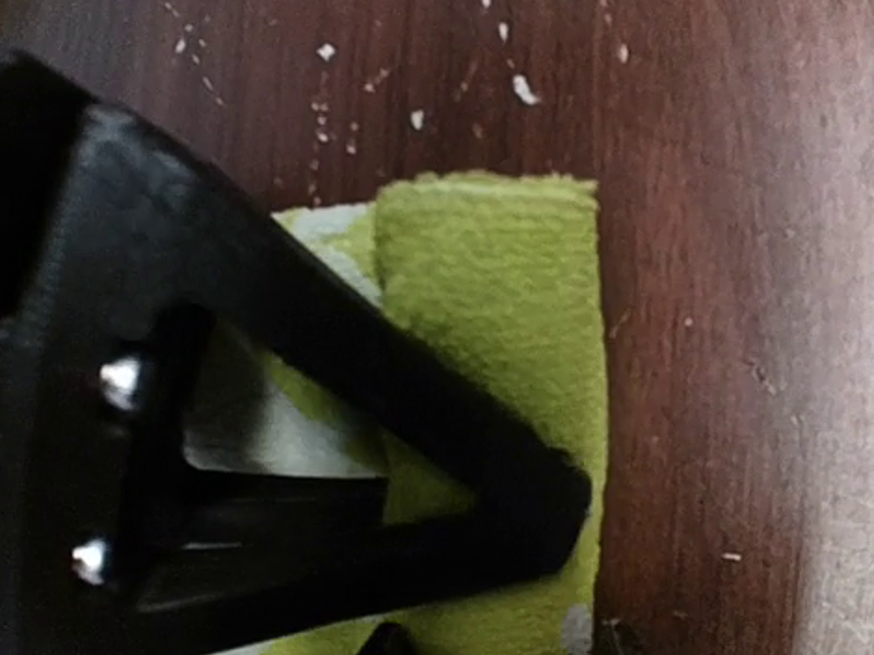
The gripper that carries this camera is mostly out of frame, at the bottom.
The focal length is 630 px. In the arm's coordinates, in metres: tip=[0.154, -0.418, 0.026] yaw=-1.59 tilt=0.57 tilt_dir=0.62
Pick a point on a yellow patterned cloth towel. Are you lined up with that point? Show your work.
Yellow patterned cloth towel: at (482, 263)
Spot straight below the gripper: (502, 653)
Offset right in the image ≈ -0.001 m
Offset up in the image ≈ 0.063 m
Image right, in the arm's axes = (cos(yaw), sin(yaw)) = (cos(-1.59), sin(-1.59)) = (-0.019, -1.000)
Image up, in the arm's axes = (-sin(yaw), cos(yaw)) = (1.000, -0.019)
Move = offset right × image right + offset up × image up = -0.001 × (-0.019, -1.000) + 0.063 × (1.000, -0.019) = (0.063, 0.000) m
New position = tip + move = (0.154, -0.418) + (0.063, 0.000) = (0.217, -0.418) m
Distance to move = √(0.063² + 0.000²) = 0.063 m
Lined up (within 0.02 m)? 0.063 ≥ 0.02, so no
